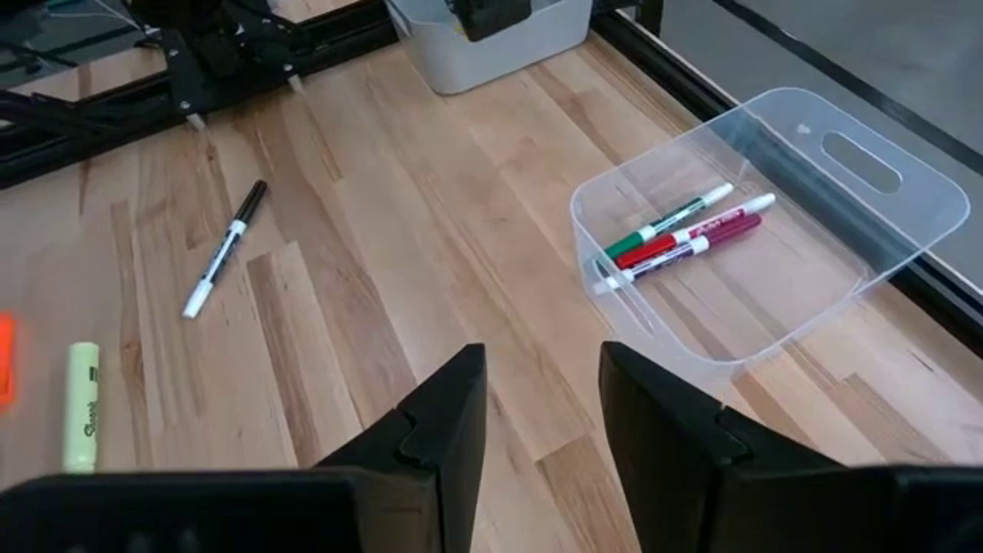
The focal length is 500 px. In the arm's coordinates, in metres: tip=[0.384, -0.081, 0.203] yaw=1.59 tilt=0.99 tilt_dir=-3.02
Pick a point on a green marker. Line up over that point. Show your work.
Green marker: at (656, 228)
Where the gripper would land: (575, 527)
Offset right in the picture: about 0.076 m
Offset up in the picture: about 0.197 m
Picture right, in the arm's axes = (cos(yaw), sin(yaw)) = (cos(1.59), sin(1.59)) = (-0.019, 1.000)
Picture up, in the arm's axes = (-sin(yaw), cos(yaw)) = (-1.000, -0.019)
Move = offset right * picture right + offset up * picture up = 0.076 * (-0.019, 1.000) + 0.197 * (-1.000, -0.019) = (-0.198, 0.072) m
New position = tip + move = (0.384, -0.081) + (-0.198, 0.072) = (0.186, -0.009) m
Distance to move = sqrt((-0.198)^2 + 0.072^2) = 0.211 m
Lined up before the move (within 0.02 m)? 0.211 >= 0.02, so no
